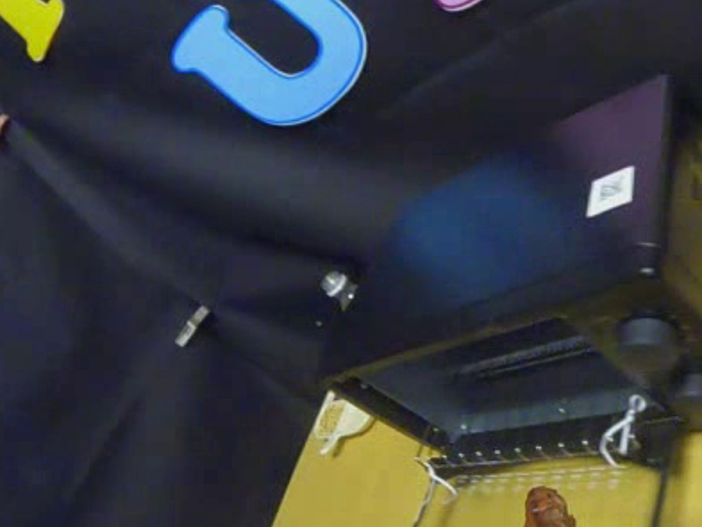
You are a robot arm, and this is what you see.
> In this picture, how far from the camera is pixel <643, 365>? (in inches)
That's 11.8 inches.
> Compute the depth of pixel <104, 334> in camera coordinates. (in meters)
1.287 meters or so.
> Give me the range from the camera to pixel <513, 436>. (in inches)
That's 18.5 inches.
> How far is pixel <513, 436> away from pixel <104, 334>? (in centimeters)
~109.6 centimeters
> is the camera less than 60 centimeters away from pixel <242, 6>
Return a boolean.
False
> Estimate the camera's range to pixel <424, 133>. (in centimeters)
The camera is 90.4 centimeters from pixel <424, 133>.
